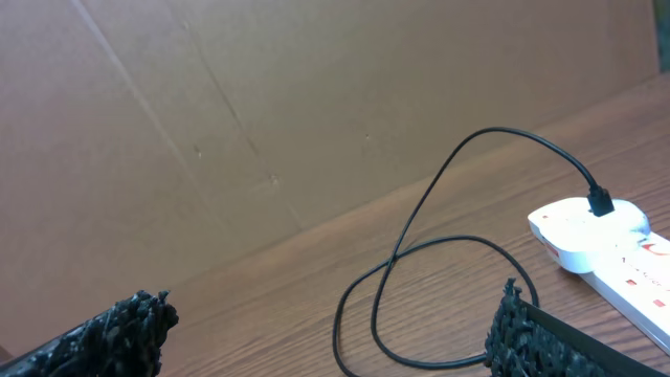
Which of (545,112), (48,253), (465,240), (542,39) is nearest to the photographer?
(465,240)

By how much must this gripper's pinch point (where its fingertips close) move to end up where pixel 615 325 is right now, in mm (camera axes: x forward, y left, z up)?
(157, -212, -68)

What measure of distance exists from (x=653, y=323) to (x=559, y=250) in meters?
0.070

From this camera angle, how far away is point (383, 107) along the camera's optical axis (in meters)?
0.578

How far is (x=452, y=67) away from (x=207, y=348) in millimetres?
564

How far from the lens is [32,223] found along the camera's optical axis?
2.279 feet

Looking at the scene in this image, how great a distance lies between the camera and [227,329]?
1.619ft

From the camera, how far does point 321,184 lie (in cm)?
63.6

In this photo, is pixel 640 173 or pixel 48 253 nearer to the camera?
pixel 640 173

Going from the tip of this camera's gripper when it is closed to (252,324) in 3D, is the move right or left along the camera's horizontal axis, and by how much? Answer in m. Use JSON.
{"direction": "left", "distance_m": 0.110}

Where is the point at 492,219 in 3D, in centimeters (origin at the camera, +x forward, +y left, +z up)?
(42.4, -20.1, -4.1)

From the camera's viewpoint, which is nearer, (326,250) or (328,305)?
(328,305)

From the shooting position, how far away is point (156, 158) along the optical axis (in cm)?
63.3

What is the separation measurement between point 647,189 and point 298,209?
49.9 cm

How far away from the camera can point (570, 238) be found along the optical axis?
0.273m

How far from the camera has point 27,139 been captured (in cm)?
62.8

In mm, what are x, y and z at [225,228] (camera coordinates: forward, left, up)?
(680, 213, -84)

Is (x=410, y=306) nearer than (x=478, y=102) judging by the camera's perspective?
Yes

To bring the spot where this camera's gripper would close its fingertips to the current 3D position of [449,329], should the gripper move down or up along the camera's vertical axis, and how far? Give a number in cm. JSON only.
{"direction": "down", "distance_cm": 9.8}

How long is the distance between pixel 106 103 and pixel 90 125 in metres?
0.055

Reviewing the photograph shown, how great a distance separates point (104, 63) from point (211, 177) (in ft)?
0.854

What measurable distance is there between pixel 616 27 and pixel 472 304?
0.496 meters

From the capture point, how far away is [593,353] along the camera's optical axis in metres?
0.062

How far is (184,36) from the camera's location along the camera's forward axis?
55.2 cm

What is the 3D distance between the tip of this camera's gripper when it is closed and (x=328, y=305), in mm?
357

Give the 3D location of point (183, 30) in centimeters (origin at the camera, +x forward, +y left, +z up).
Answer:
(54.9, 24.1, 25.4)

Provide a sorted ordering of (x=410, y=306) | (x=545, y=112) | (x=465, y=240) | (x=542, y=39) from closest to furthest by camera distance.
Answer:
(x=410, y=306), (x=465, y=240), (x=542, y=39), (x=545, y=112)
